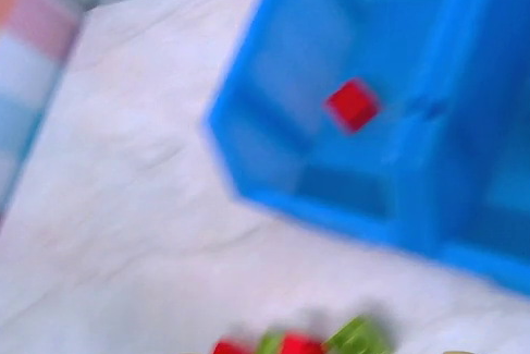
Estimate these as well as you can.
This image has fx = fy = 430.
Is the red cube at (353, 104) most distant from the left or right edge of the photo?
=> Left.
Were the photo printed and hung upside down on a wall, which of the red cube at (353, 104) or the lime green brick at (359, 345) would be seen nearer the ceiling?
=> The lime green brick.
